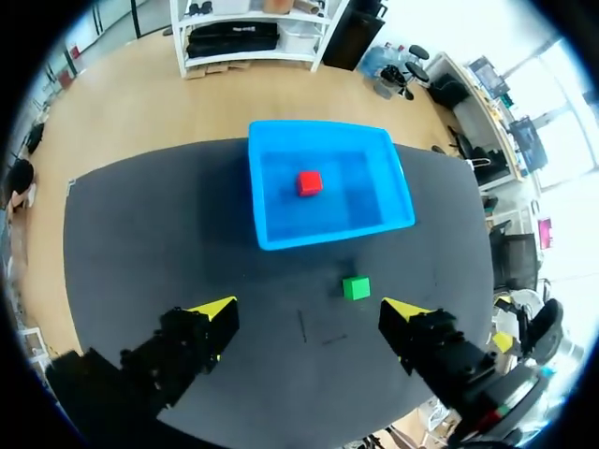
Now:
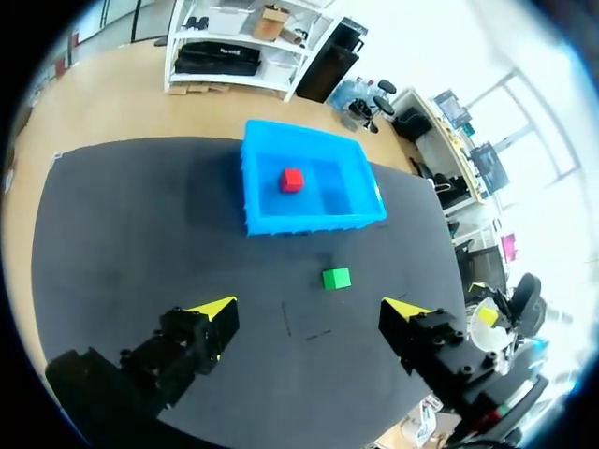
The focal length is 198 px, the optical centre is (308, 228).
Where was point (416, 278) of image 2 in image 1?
[444, 277]
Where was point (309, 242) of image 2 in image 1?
[329, 249]
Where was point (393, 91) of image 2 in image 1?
[426, 56]
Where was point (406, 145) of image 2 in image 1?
[444, 112]
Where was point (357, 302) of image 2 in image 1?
[376, 308]
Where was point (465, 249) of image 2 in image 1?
[502, 230]
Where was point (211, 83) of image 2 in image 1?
[230, 62]
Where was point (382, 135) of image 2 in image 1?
[418, 101]
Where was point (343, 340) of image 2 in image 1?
[357, 344]
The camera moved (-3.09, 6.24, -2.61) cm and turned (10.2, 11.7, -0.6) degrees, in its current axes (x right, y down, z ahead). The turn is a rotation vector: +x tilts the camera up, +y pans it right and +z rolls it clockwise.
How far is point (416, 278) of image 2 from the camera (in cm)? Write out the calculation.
Match in image 1: (444, 277)
Lens distortion: too large to triangulate
Depth: about 42.0 cm
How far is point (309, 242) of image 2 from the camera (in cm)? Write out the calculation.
Match in image 1: (329, 249)
Lens distortion: small
Corrected for the turn = (329, 249) rotated by (-10.2, -11.7, 0.6) degrees = (288, 286)
Disparity in y = 286 - 242 = 44 px
Pixels from centre = 286 - 228 = 58 px
Depth = (focal length * move down - pixels from centre * move ahead) / disparity = (198 * 6.24 - 58 * (-2.61)) / 44 = (1235.52 - (-151.38)) / 44 = 1386.9 / 44 = 31.5 cm
